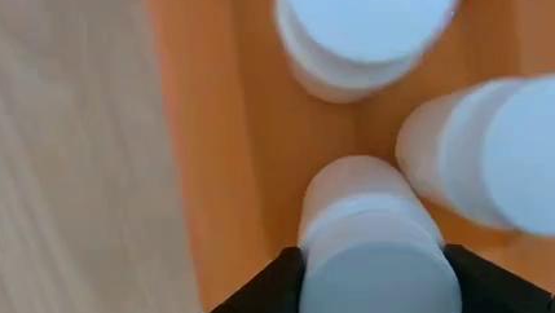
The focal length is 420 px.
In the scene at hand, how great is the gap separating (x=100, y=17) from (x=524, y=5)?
0.152 meters

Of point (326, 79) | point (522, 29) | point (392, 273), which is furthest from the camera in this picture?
point (522, 29)

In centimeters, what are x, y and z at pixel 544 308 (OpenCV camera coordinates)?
(4.4, 2.5, 6.2)

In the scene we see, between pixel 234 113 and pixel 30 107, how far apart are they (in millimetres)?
71

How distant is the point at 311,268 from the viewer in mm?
83

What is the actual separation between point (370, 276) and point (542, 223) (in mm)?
39

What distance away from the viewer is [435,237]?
8.9cm

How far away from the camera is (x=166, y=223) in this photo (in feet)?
0.522

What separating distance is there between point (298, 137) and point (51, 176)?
0.089 meters

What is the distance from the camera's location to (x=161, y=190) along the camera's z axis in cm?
15.8

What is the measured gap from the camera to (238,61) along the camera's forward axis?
152 mm

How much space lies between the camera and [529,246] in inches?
5.90

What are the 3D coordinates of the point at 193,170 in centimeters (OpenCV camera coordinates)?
(-3.0, 0.5, 15.7)

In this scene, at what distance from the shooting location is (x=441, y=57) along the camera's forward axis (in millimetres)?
149

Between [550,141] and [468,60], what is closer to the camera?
[550,141]

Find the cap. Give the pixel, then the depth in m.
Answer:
(378, 304), 0.080 m

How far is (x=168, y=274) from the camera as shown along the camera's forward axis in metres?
0.160

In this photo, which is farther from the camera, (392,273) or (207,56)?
(207,56)
